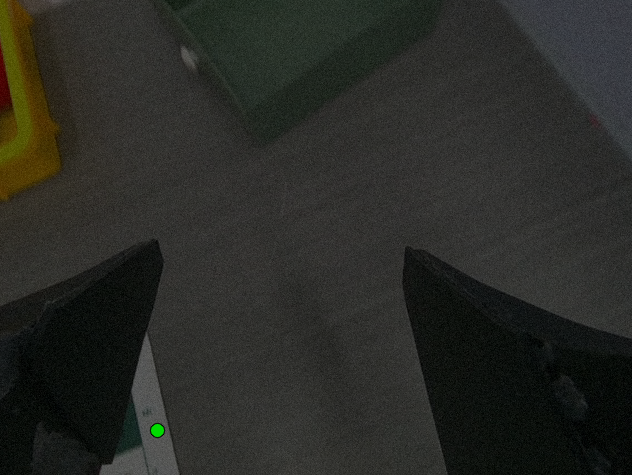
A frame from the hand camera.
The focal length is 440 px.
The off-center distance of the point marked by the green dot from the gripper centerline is 85 mm to the left.
